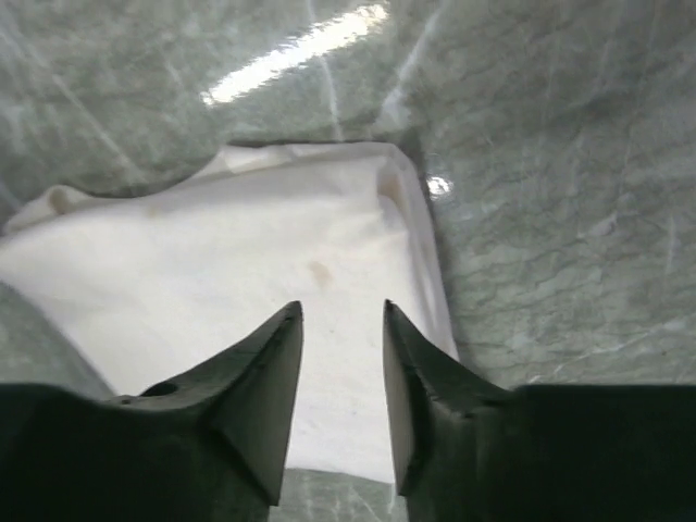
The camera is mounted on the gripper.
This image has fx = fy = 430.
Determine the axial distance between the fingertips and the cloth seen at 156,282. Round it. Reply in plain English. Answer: Moving straight along its axis, the tool tip reaches the level of the cloth seen at 156,282 after 0.06 m.
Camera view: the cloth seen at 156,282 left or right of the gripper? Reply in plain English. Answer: The side of the gripper that the cloth seen at 156,282 is on is the left.
